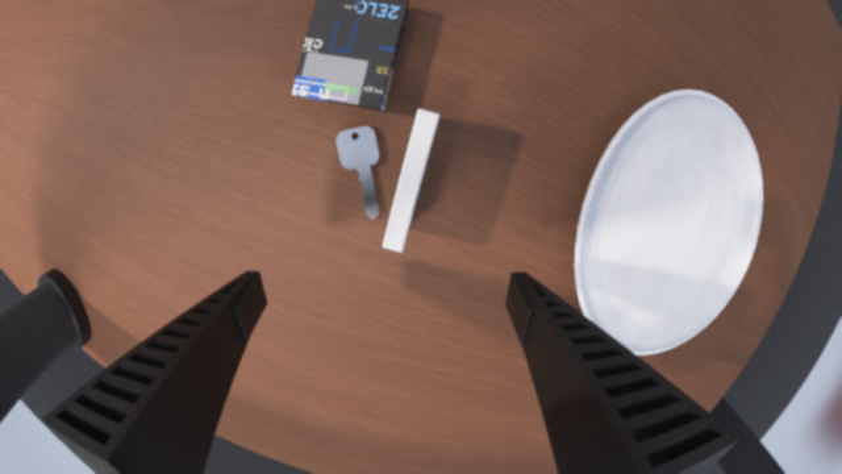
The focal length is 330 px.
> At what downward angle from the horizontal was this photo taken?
72°
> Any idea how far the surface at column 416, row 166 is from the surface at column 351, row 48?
2.7 in
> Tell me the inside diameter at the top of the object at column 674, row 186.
7.3 in
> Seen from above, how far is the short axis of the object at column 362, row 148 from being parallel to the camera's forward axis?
80°
